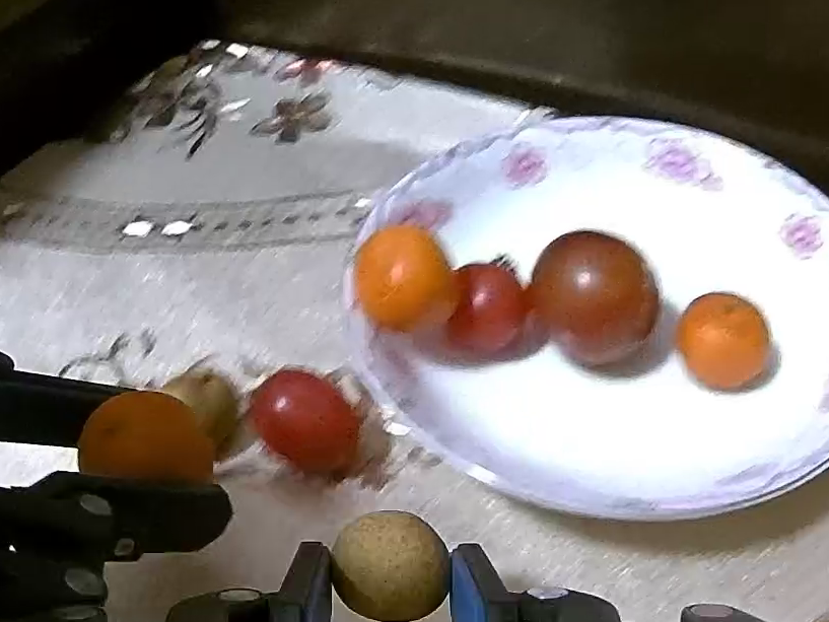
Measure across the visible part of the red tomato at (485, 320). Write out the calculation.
Physical size ≈ 3.0 cm
Opposite edges: (479, 356), (497, 262)
Size in pixels = sqrt((497 - 479)^2 + (356 - 262)^2) = 96 px
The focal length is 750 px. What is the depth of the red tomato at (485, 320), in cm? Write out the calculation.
Depth = focal length * physical size / size in pixels = 750 * 3.0 / 96 = 23.4 cm
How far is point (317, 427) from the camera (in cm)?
21.6
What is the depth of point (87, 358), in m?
0.270
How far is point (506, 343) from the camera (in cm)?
23.4
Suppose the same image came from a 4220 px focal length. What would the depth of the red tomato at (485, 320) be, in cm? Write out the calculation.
Depth = focal length * physical size / size in pixels = 4220 * 3.0 / 96 = 131.9 cm
